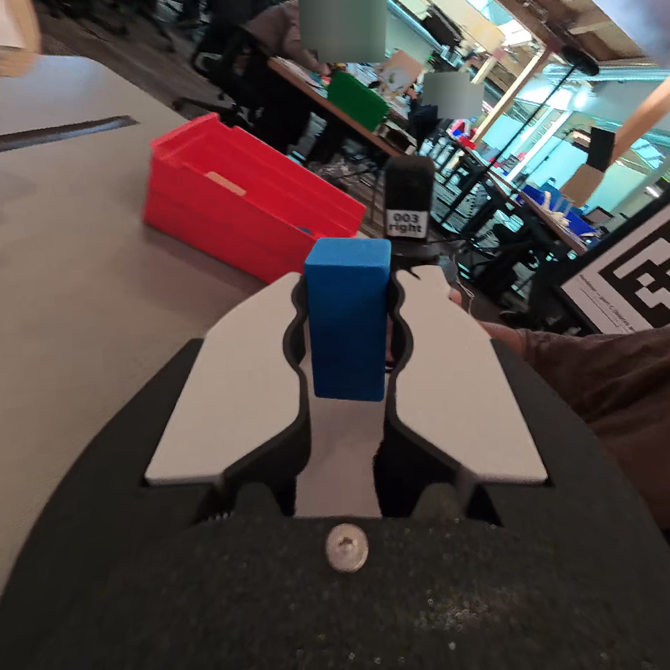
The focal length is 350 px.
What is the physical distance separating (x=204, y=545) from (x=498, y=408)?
0.06 meters

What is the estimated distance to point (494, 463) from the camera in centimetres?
6.5

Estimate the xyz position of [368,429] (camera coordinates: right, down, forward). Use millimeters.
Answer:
(40, 105, 416)

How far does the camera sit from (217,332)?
0.320 feet

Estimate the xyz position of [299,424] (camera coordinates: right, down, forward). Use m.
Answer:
(-0.007, 0.017, 0.073)

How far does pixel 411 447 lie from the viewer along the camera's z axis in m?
0.07

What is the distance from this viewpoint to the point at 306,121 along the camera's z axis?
79.84 inches

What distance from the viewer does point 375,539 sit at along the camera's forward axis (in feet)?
0.17

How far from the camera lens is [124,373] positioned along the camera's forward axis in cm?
31.0

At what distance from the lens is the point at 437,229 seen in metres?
3.82

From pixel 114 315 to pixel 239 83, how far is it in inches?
82.89

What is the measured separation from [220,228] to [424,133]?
3.21 metres

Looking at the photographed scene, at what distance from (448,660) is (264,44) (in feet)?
7.49

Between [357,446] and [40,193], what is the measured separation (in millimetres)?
436

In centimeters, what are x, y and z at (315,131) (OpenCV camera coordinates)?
(-16.9, -185.8, 304.0)

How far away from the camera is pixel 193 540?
0.05 m

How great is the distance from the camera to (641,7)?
9.390 feet

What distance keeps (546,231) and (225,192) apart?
2615 mm
